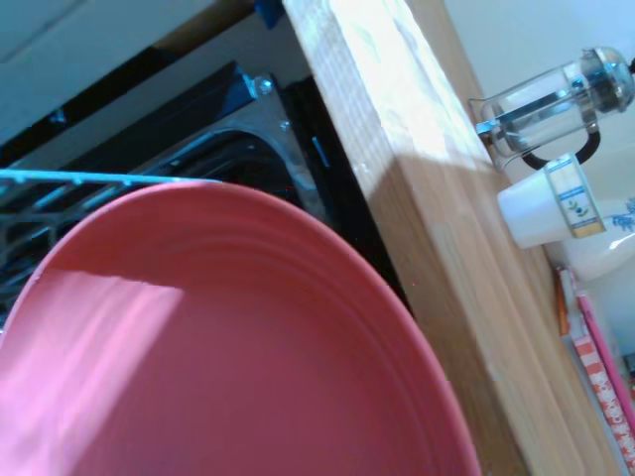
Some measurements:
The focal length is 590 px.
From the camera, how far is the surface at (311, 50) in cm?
34.2 cm.
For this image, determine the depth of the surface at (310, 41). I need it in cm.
34.2 cm.
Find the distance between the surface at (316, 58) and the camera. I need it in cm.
34.2 cm.
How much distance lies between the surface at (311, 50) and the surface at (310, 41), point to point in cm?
0.5 cm.
